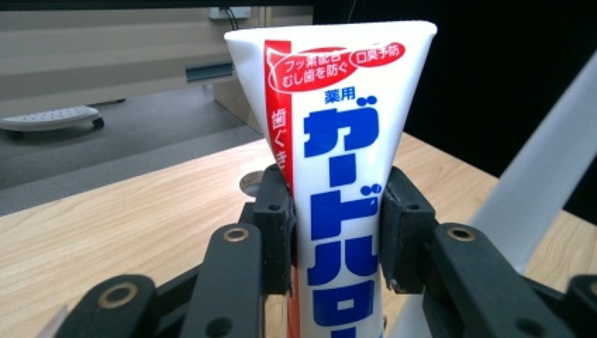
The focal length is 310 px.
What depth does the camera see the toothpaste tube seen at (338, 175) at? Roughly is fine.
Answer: 0.08 metres
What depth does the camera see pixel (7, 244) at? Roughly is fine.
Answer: 0.25 metres
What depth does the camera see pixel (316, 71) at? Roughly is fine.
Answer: 0.08 metres
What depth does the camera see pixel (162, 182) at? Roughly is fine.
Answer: 0.33 metres
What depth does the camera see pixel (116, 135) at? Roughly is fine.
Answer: 1.44 metres
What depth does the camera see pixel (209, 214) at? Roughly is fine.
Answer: 0.29 metres
